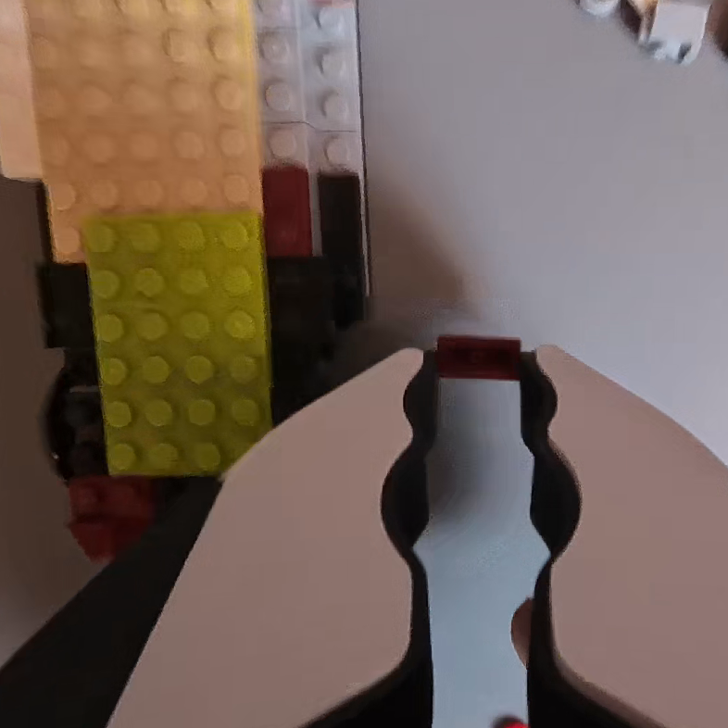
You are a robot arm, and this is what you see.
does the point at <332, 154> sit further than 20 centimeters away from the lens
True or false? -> False.
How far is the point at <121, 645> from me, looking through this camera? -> About 7.7 centimeters.
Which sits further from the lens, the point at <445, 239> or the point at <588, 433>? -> The point at <445, 239>.
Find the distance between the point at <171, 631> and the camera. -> About 7.8 centimeters.
